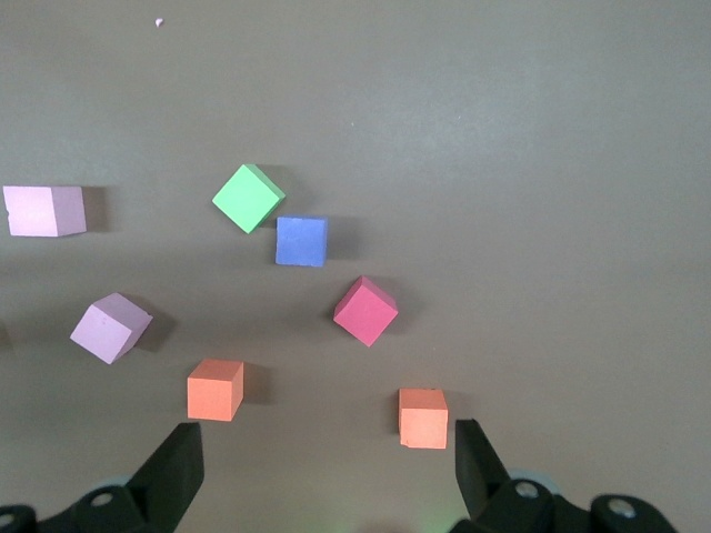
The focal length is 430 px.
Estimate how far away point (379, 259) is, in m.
0.587
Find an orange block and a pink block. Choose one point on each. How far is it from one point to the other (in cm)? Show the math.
Orange block: at (216, 383), depth ≈ 56.7 cm
Pink block: at (367, 310), depth ≈ 53.9 cm
Offset across the image ≈ 22.3 cm
Depth offset = 56.7 - 53.9 = 2.8 cm
Straight-line distance = sqrt(offset across the image^2 + depth offset^2) = sqrt(22.3^2 + 2.8^2) = 22.5 cm
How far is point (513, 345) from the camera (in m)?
0.607
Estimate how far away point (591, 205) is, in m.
0.563
